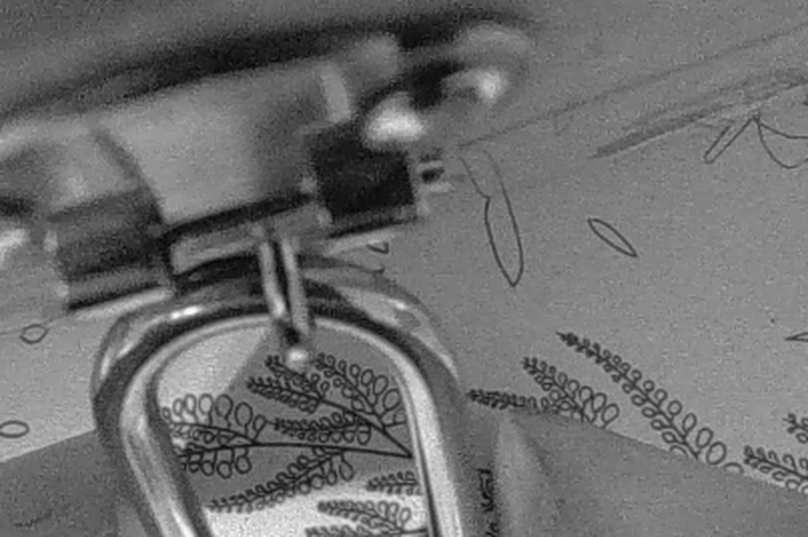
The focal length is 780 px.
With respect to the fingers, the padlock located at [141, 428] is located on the left.
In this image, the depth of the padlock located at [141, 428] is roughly 74 mm.
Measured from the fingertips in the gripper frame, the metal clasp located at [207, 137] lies 10 mm to the left, 50 mm up and 20 mm back.
